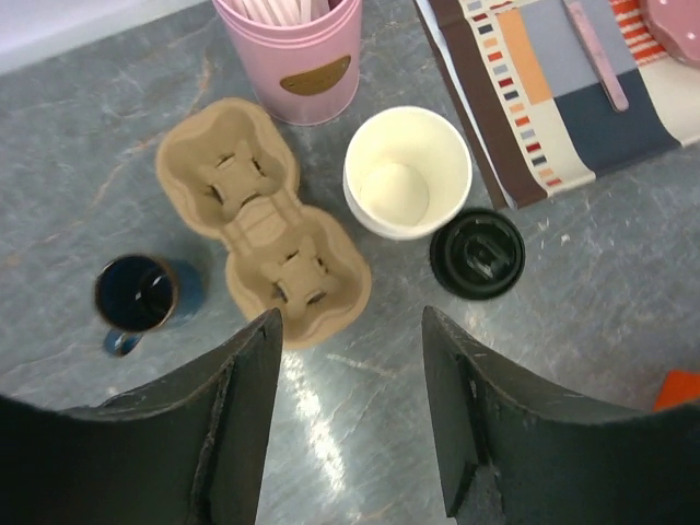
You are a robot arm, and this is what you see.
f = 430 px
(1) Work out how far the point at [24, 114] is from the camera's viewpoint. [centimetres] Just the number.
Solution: 41.3
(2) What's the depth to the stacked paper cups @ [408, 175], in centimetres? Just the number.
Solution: 39.2
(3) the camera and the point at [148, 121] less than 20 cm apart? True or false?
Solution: False
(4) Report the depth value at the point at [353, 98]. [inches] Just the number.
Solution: 16.5
